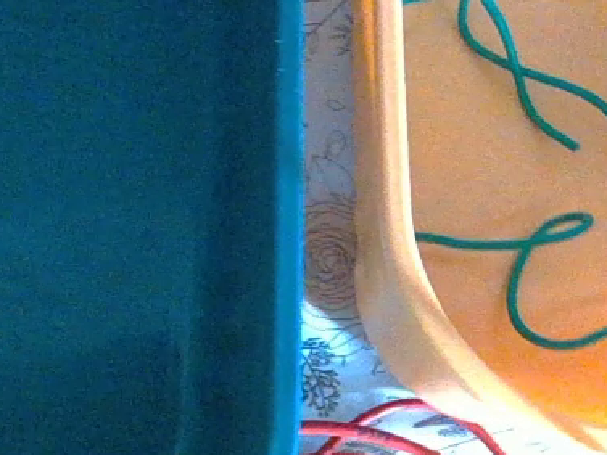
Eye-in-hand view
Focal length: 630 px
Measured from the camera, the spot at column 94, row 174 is 18.5 cm away.
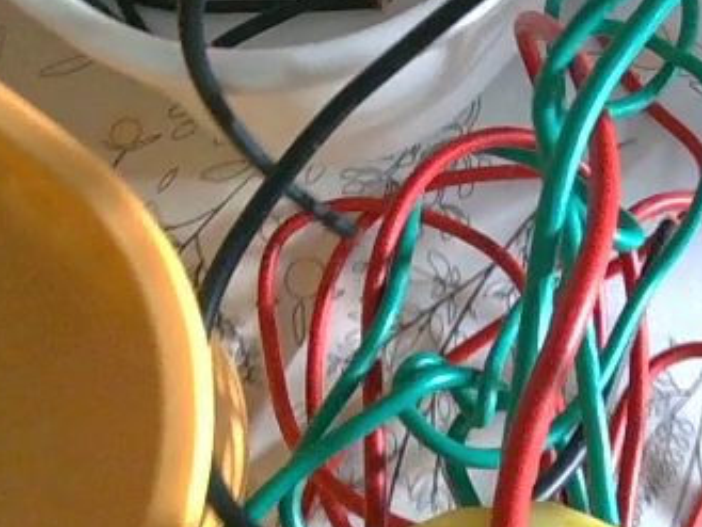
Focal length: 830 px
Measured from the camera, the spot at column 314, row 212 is 17.6 cm away.
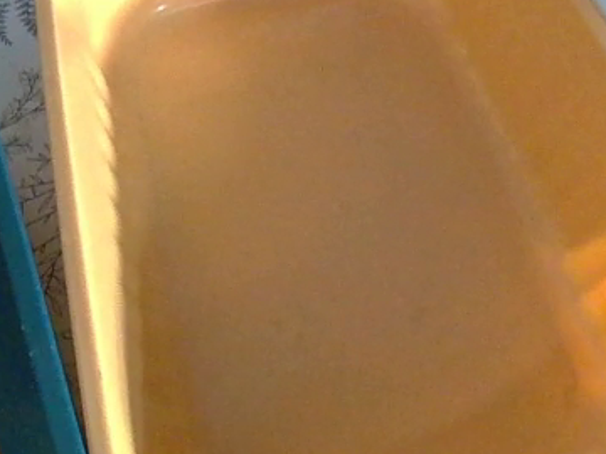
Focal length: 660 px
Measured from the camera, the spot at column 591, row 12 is 19.7 cm away.
